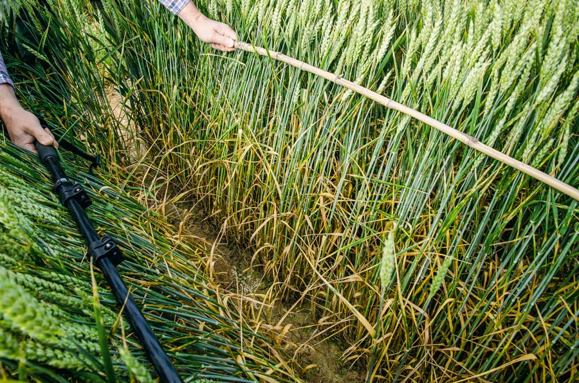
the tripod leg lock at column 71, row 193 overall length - 0.062 m
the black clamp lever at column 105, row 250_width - 0.046 m
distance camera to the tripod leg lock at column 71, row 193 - 0.547 m
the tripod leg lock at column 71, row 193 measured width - 0.038 m
